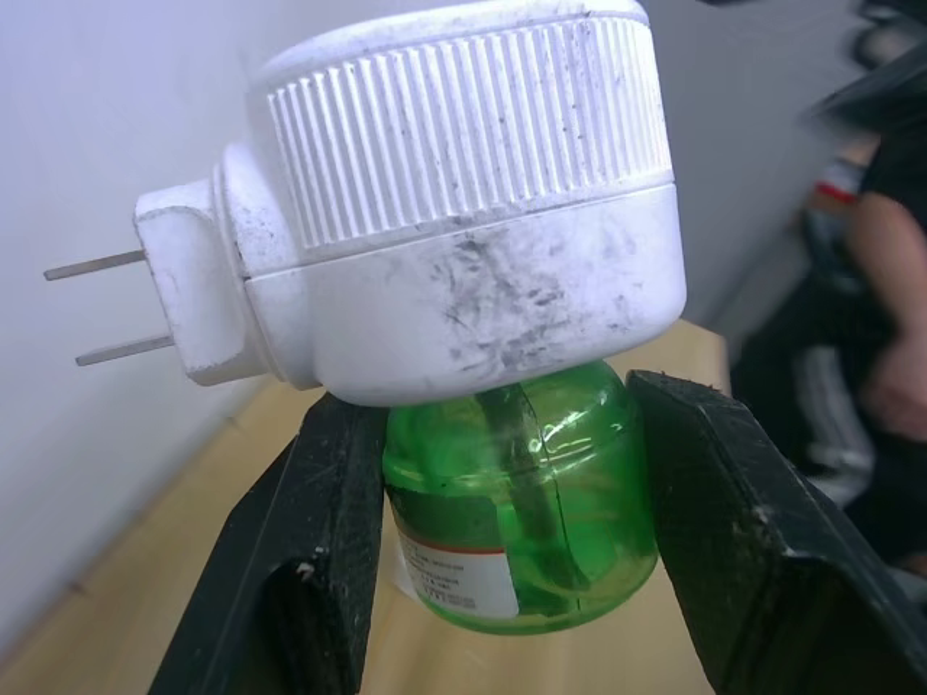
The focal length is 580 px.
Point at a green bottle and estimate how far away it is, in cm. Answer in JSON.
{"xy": [514, 500], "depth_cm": 7.7}
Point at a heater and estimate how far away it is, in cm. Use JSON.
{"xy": [451, 201], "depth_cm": 6.1}
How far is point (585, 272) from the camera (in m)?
0.064
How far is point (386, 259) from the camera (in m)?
0.062
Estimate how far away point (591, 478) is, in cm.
7.8
